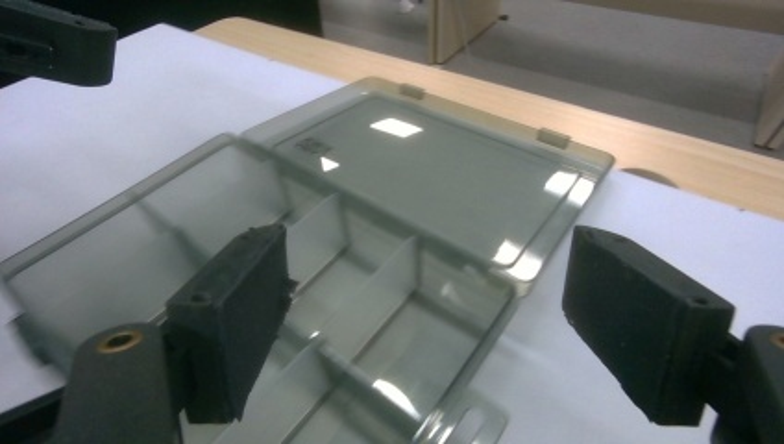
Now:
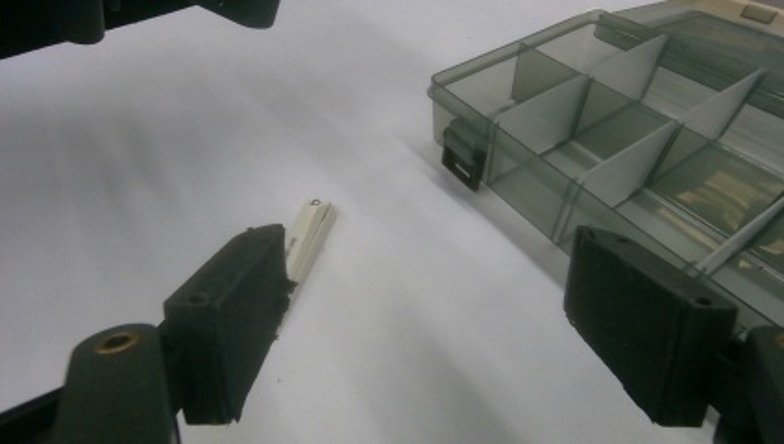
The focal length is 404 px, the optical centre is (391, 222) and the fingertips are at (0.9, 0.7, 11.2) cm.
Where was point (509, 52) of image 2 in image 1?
[112, 209]
